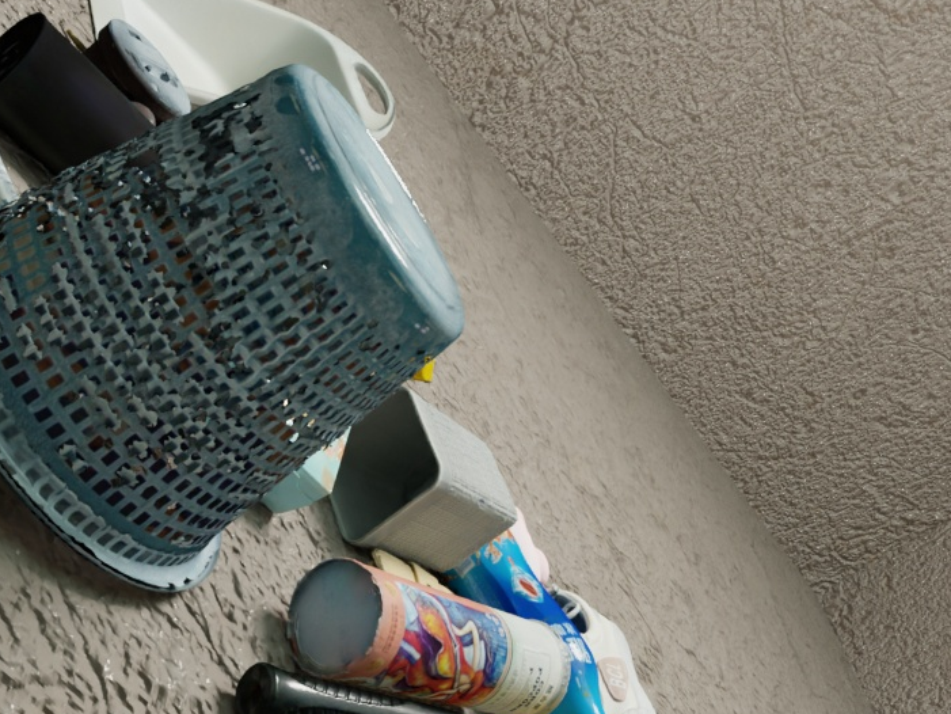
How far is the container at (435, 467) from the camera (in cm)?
89.7
